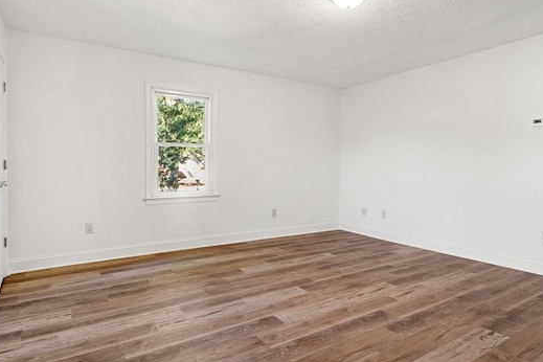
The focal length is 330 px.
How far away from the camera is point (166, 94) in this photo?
4374mm

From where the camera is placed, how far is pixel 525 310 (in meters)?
2.62

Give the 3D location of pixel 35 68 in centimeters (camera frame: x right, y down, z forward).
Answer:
(-251, -119, 353)

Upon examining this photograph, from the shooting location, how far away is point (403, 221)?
4913mm

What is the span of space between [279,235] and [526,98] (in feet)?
11.7

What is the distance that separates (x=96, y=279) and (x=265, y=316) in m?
1.82

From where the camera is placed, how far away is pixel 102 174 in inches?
154

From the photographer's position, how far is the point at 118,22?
3249mm

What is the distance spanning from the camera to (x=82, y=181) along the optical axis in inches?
150

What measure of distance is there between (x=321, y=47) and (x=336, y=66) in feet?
2.51

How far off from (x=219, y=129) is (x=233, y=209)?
1.18 metres

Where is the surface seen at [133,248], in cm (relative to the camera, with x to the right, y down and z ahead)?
(-170, 83, 410)

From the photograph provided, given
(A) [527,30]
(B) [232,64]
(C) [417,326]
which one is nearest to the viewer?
(C) [417,326]

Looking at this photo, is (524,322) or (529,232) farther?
(529,232)

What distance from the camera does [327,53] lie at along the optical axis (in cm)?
412

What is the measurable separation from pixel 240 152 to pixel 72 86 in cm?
222

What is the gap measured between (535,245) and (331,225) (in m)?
2.91

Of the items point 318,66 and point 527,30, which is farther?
point 318,66

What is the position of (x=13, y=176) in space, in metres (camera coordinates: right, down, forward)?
(-2.68, -0.05, 3.46)

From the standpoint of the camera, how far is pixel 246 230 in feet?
16.4

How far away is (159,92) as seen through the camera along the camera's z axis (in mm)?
4296

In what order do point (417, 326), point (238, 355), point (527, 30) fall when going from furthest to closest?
point (527, 30)
point (417, 326)
point (238, 355)

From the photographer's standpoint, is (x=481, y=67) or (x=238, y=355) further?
(x=481, y=67)
